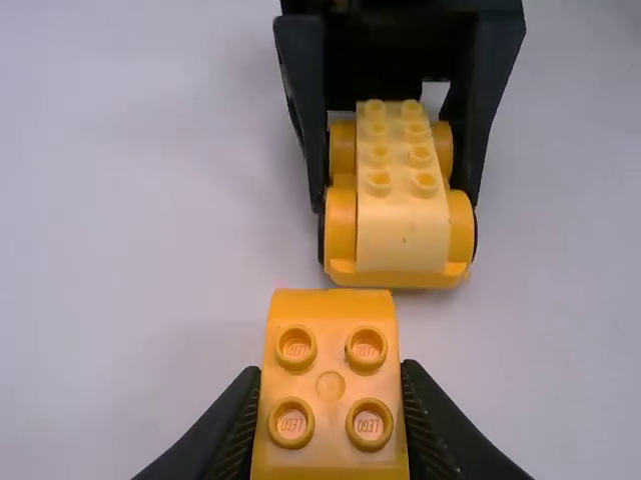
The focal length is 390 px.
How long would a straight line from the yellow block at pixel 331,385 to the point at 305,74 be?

The Euclidean distance from the yellow block at pixel 331,385 to the point at 305,74 measures 124 millimetres.

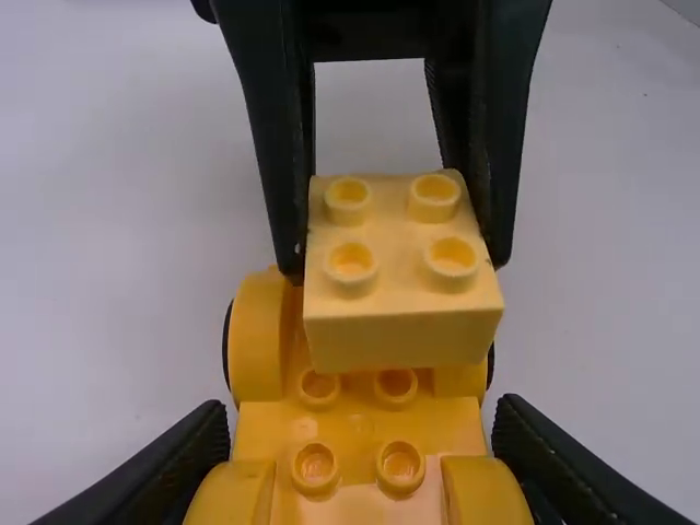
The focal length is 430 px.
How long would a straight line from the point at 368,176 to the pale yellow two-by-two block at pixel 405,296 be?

The Euclidean distance from the point at 368,176 to the pale yellow two-by-two block at pixel 405,296 measures 30 millimetres.

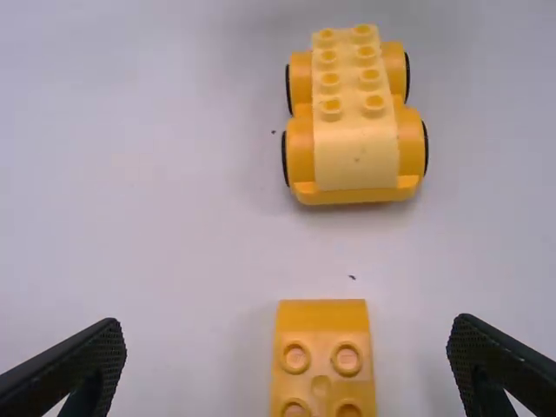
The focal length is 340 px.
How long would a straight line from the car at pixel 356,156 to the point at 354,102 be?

The Euclidean distance from the car at pixel 356,156 to the point at 354,102 measures 24 millimetres.

